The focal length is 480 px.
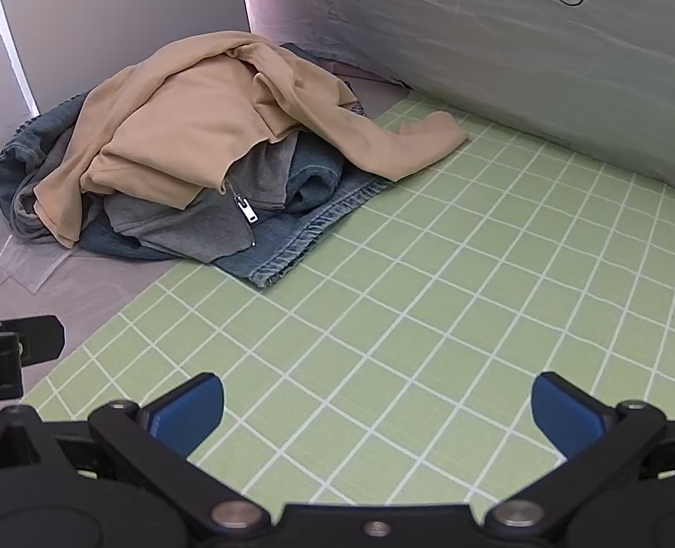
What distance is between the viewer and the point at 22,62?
0.512 m

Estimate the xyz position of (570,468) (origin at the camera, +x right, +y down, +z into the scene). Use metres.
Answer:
(0.035, 0.030, 0.063)

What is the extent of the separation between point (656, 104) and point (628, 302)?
7.83 inches

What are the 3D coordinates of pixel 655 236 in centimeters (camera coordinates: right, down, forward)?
(29.9, -3.4, 38.3)

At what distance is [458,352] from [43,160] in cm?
54.7

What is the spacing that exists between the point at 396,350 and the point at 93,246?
35.3 cm

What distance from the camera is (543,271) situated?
1.226 feet

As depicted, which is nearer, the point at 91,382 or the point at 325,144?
the point at 91,382

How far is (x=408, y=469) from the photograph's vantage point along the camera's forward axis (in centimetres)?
27.1

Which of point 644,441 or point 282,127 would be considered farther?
point 282,127

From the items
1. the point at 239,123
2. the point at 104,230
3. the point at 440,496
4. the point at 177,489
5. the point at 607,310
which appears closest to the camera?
the point at 177,489

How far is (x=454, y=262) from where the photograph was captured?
0.398 m

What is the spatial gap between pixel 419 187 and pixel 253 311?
219 millimetres

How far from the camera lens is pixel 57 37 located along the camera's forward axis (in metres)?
0.533

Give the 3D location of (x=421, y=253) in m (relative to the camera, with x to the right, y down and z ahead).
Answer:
(0.072, -0.017, 0.412)

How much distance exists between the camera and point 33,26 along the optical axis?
49.8 cm

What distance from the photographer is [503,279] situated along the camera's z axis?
37.4cm

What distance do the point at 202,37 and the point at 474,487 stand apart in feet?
1.633

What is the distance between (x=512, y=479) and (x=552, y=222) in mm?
257

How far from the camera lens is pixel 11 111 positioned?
0.543 m

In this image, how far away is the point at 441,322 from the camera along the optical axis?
353 millimetres

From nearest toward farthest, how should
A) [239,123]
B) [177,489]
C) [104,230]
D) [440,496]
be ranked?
[177,489] < [440,496] < [239,123] < [104,230]

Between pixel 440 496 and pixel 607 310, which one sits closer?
pixel 440 496
